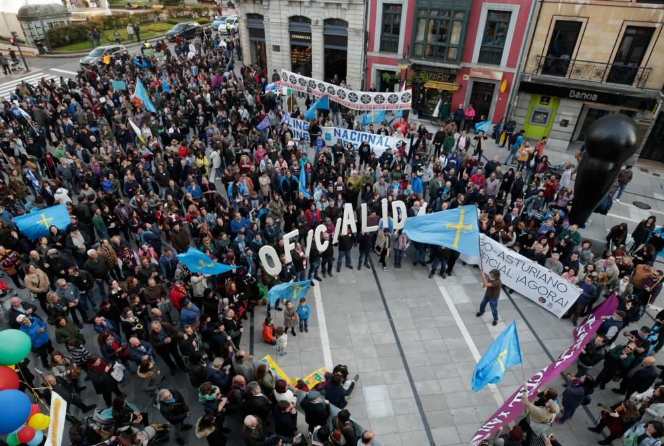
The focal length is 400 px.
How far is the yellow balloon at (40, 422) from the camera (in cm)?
666.0
